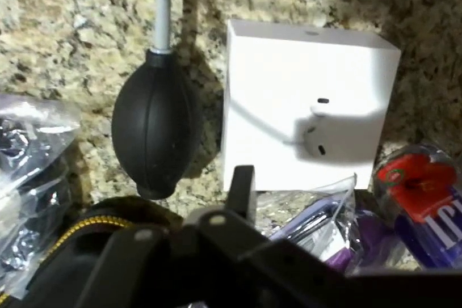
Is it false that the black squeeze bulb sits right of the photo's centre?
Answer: yes
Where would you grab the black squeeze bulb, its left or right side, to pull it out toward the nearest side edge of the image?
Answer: left
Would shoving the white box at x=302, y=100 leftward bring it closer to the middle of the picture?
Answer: yes
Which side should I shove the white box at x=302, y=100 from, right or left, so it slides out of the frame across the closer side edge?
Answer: left
